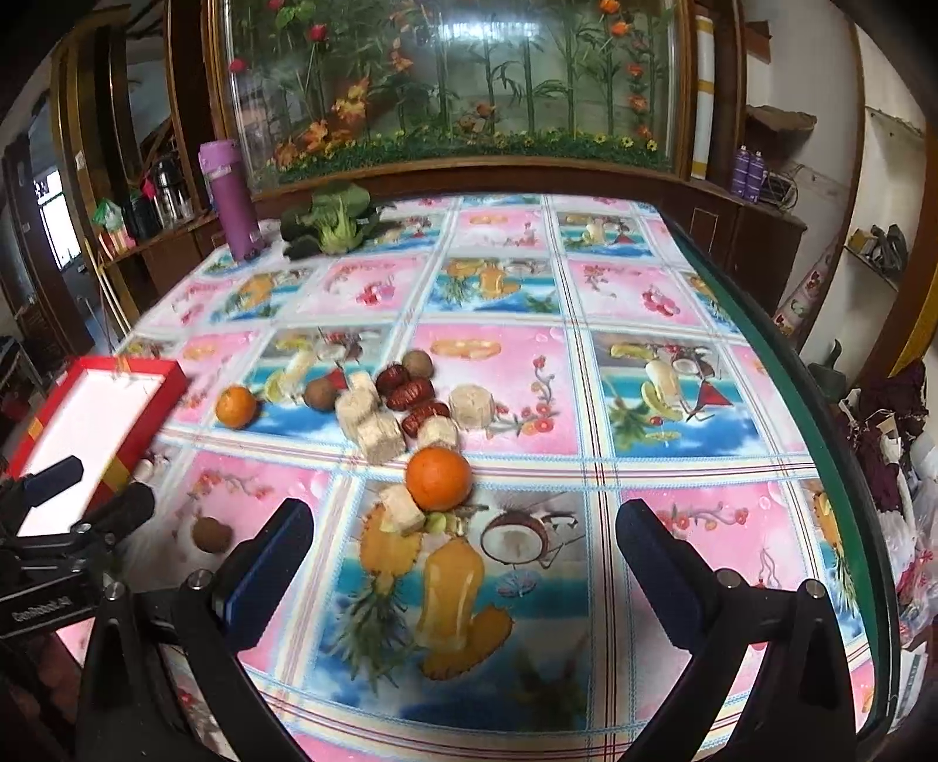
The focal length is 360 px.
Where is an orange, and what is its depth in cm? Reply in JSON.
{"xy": [438, 477], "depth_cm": 16.0}
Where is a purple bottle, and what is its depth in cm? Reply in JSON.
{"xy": [220, 157], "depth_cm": 35.3}
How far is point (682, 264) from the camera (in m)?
0.372
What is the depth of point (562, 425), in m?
0.212
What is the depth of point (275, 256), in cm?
46.3
